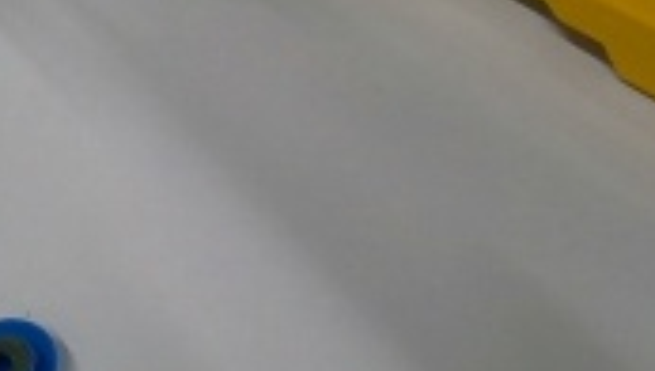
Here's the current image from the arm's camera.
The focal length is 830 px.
i need the depth for pixel 9,164
Answer in mm. Digits only.
Answer: 245
i need the depth for pixel 194,111
Answer in mm. Digits only.
Answer: 258
i need the depth for pixel 539,247
Answer in mm. Digits only.
Answer: 222
i need the depth for pixel 535,123
Answer in mm. Digits only.
Answer: 251
